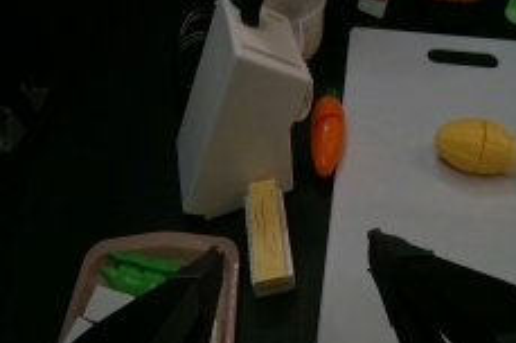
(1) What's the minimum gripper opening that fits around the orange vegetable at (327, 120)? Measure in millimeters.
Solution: 31 millimeters.
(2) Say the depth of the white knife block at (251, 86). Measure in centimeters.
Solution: 26 centimeters.
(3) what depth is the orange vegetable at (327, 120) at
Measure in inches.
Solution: 14 inches.
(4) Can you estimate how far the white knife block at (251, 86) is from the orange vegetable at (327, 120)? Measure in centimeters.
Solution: 11 centimeters.
